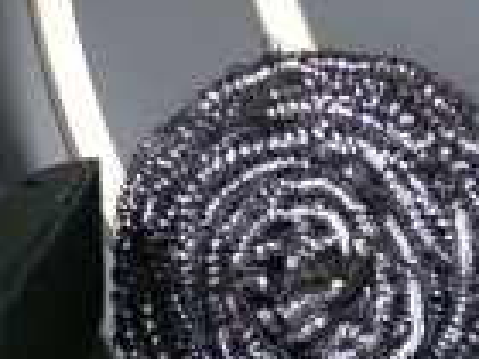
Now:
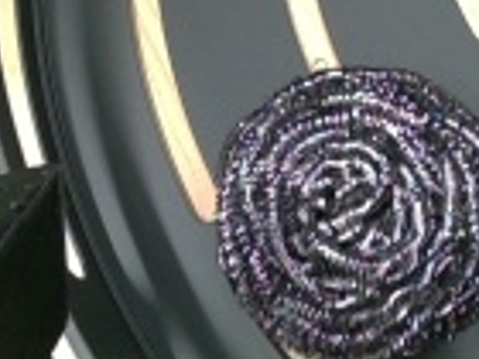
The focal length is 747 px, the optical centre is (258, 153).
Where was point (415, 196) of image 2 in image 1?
[410, 272]
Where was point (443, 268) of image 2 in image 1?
out of view
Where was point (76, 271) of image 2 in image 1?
out of view
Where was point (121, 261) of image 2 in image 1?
hidden
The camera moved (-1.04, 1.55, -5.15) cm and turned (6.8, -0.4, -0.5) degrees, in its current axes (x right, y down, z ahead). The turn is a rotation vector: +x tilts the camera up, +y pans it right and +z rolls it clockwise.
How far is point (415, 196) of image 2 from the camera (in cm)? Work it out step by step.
In image 1: (410, 272)
Lens distortion: small
With the camera's turn undone = (410, 272) rotated by (-6.8, 0.4, 0.5) degrees = (418, 367)
Shift in y = 367 − 196 = 171 px
Pixels from centre = 367 − 153 = 214 px
Depth = (focal length × move down − pixels from centre × move ahead) / shift = (747 × 1.55 − 214 × (-5.15)) / 171 = (1157.85 − (-1102.1)) / 171 = 2259.95 / 171 = 13.2 cm
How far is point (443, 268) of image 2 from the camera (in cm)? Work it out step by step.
In image 1: out of view, so can't triangulate
Depth by eye ≈ 13.2 cm
